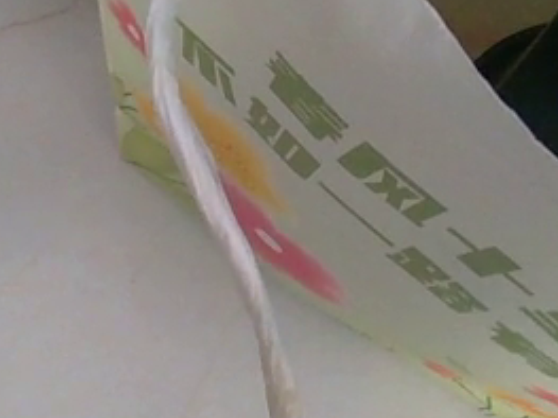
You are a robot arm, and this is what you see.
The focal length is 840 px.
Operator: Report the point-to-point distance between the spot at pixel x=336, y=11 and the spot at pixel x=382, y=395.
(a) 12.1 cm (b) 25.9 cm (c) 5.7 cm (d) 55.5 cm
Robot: b
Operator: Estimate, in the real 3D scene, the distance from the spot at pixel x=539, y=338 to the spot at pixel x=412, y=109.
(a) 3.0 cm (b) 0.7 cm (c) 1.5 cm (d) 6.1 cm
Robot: d
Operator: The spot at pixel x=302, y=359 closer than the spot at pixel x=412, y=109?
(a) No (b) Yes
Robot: a
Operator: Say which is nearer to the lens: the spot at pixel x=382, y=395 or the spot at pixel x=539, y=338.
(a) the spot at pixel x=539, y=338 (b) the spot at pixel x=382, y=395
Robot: a
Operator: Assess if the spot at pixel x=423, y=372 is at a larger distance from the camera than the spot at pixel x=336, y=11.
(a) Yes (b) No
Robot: a
